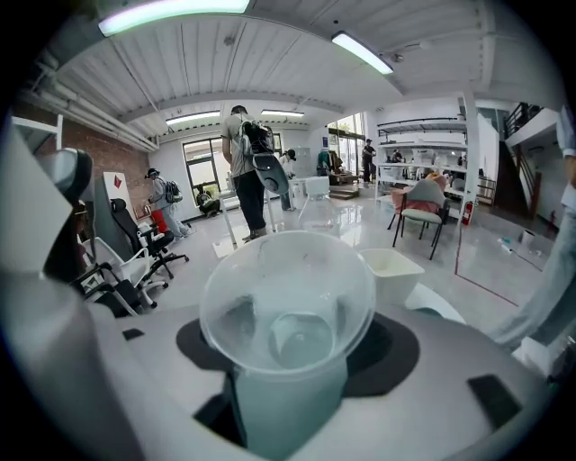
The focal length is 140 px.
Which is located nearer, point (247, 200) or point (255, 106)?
point (247, 200)

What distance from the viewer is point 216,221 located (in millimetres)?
3501

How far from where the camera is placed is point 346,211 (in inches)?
114.53

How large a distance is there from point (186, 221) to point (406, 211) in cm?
563.5

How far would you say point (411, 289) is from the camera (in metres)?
0.180

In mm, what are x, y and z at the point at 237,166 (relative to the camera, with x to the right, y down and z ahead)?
(-589, -663, 1294)

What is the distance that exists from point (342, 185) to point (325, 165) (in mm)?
1066

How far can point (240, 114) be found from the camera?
44.89 inches

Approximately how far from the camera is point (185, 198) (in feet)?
12.437

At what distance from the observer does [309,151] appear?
15.613 ft

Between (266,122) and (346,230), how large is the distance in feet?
15.265

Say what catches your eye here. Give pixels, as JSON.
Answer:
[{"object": "clear cup", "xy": [288, 311]}]

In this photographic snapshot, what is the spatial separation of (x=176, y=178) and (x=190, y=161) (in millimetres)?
721

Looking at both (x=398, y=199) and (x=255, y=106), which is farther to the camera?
(x=255, y=106)

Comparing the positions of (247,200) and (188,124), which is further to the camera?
(188,124)

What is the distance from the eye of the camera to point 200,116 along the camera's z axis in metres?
2.067

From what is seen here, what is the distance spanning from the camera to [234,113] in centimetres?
117.8

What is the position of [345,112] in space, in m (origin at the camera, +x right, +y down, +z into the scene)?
(1.636, -3.674, 3.311)
